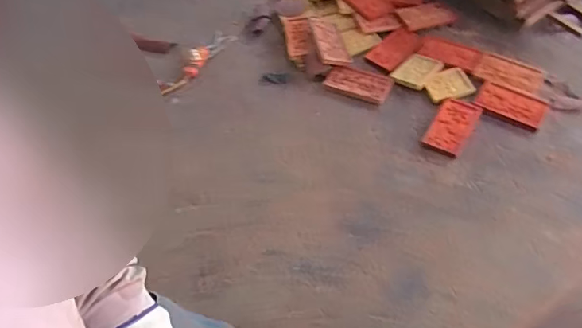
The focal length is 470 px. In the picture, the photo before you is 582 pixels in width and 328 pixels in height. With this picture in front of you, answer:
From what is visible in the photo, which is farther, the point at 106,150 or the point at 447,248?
the point at 106,150

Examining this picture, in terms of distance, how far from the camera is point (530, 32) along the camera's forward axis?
1.861 m

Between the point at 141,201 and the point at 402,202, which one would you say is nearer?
the point at 402,202

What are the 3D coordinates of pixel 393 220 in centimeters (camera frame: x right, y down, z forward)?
(33.5, 18.1, 149.1)

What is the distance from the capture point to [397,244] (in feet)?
4.727

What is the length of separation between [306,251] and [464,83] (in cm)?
89.3

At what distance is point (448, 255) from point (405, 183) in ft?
0.953

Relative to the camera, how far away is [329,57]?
1.889 metres

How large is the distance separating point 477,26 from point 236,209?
1296 millimetres

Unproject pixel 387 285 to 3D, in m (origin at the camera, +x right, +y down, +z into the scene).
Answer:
(0.289, 0.358, 1.368)

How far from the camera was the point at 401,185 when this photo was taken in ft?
5.125

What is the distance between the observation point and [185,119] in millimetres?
1912

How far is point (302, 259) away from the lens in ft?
4.762

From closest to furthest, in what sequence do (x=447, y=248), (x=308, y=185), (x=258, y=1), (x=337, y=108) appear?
1. (x=447, y=248)
2. (x=308, y=185)
3. (x=337, y=108)
4. (x=258, y=1)

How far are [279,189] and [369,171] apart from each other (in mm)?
320

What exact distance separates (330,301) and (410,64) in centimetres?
100.2

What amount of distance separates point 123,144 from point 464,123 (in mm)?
1295

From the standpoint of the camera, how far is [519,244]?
4.452 ft

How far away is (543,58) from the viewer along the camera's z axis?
74.43 inches

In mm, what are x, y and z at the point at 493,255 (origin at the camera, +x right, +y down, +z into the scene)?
(610, 273, 1357)

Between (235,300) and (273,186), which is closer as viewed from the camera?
(235,300)

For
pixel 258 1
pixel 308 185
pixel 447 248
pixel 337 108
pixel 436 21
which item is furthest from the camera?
pixel 258 1

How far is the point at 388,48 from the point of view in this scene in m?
1.898
